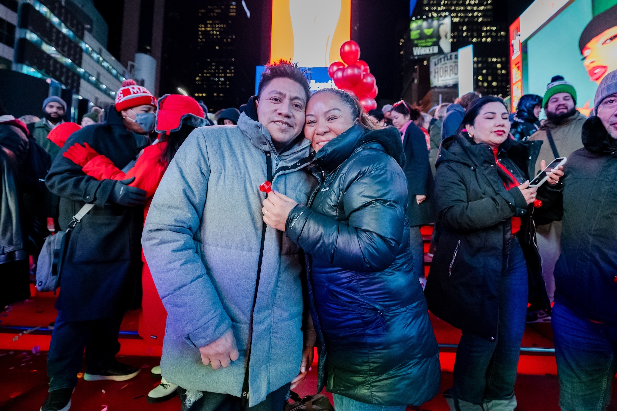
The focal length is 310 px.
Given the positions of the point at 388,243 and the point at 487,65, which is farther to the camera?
the point at 487,65

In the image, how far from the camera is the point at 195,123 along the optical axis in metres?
1.92

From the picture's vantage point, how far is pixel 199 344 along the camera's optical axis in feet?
3.41

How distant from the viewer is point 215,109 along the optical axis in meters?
39.5

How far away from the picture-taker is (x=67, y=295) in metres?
2.00

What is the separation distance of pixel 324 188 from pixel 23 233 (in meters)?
2.37

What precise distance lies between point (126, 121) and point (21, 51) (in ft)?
113

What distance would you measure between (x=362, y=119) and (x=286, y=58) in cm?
697

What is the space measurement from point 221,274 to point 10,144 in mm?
2392

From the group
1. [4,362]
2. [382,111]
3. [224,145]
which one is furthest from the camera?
[382,111]

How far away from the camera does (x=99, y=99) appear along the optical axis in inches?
1620

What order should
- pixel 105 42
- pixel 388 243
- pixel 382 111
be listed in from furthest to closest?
pixel 105 42 > pixel 382 111 > pixel 388 243

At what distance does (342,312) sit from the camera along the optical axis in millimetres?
1214

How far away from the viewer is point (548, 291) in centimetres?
300

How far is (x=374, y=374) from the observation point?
47.7 inches

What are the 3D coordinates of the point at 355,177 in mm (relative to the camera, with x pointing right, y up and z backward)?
(171, 103, -1108)

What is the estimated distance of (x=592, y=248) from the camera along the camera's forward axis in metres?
1.54

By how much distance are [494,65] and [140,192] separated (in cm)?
7497

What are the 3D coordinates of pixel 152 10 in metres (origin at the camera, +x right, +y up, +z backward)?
(-25.76, 32.25, -50.47)

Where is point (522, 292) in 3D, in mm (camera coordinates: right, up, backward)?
(1332, -539, -1901)

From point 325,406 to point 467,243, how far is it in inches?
51.7

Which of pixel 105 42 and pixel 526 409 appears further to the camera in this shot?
pixel 105 42

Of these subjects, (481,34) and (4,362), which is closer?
(4,362)
